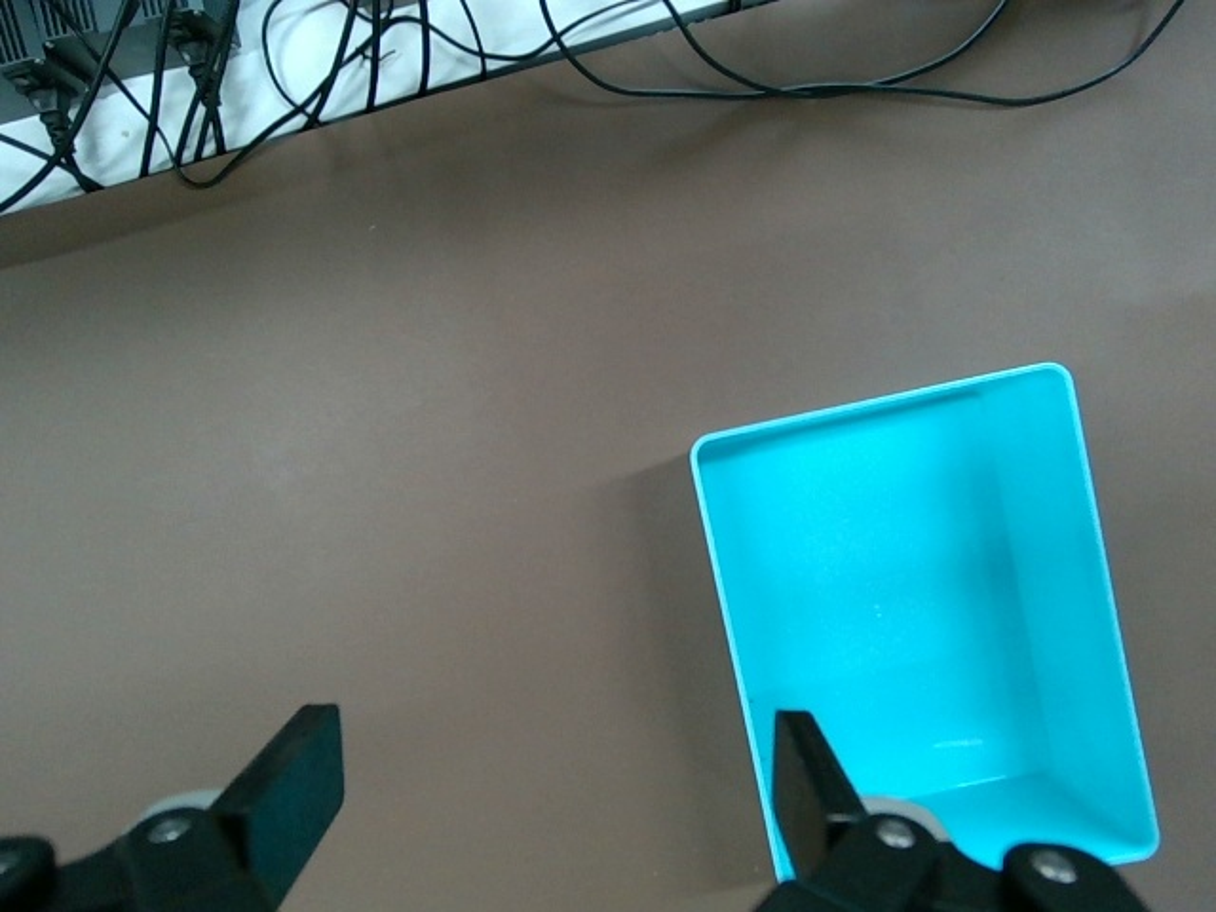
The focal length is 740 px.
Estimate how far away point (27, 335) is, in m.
0.585
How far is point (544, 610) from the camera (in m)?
0.570
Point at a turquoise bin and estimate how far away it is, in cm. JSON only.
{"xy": [909, 559], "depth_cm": 55.6}
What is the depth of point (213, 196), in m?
0.577
